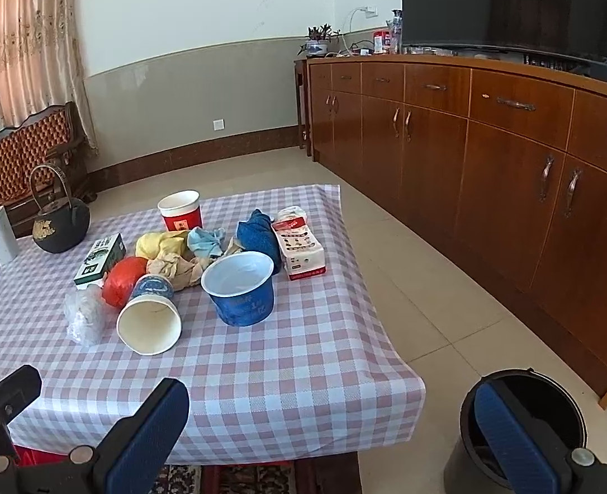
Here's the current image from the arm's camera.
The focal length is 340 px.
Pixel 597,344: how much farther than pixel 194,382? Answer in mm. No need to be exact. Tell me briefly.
317 millimetres.
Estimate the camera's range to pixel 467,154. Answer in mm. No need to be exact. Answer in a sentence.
The depth is 1010 millimetres.
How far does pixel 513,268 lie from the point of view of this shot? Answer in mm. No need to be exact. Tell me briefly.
Roughly 917 millimetres.
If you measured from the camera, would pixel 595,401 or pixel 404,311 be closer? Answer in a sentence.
I'd say pixel 595,401.
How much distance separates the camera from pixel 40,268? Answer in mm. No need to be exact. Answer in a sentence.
Pixel 40,268 sits about 567 millimetres away.
